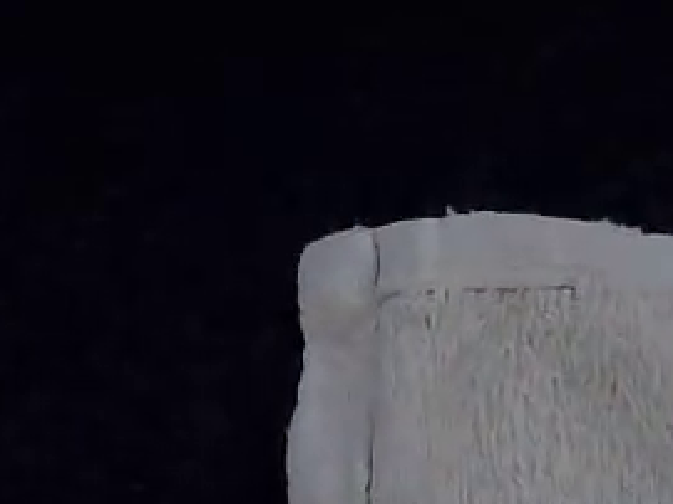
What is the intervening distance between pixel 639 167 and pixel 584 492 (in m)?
0.054

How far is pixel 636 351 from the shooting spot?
19.0cm

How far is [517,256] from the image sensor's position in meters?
0.194

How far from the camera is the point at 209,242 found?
0.194 m

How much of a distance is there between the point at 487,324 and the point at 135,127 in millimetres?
59

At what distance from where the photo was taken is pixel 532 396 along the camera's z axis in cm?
18.6

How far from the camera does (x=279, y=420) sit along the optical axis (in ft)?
0.603

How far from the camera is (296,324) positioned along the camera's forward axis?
7.47 inches

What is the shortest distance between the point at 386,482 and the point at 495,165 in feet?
0.174

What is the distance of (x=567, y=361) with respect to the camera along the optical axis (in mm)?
188

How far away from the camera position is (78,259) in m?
0.191

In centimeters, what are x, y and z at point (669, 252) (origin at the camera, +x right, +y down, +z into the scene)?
(4.9, 0.0, 19.8)

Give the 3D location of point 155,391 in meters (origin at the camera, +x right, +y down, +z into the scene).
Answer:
(-0.024, 0.019, 0.183)

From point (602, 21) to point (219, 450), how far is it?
0.312ft

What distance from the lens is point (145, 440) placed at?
180mm

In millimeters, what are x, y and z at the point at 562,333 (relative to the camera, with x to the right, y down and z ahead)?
(32, 11, 190)
